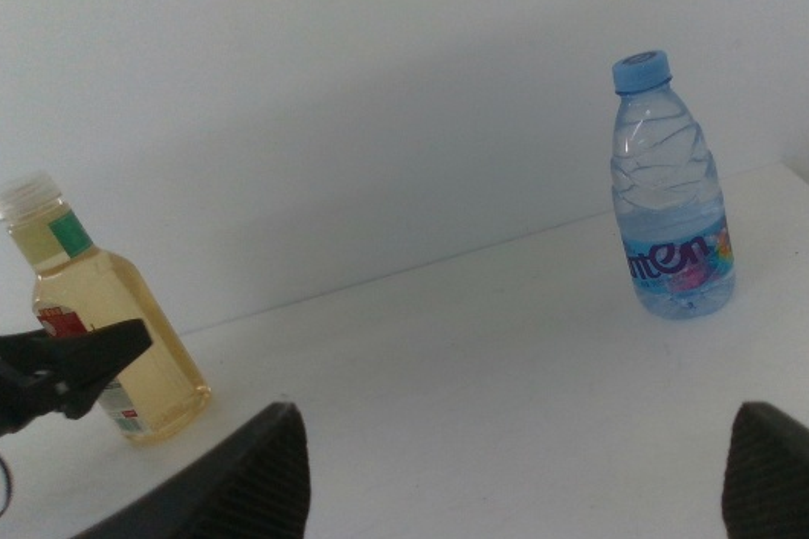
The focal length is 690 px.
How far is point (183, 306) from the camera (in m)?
0.70
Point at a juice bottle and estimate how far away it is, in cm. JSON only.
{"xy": [164, 362], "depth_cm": 51.4}
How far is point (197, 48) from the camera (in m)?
0.57
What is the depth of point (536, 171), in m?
0.61
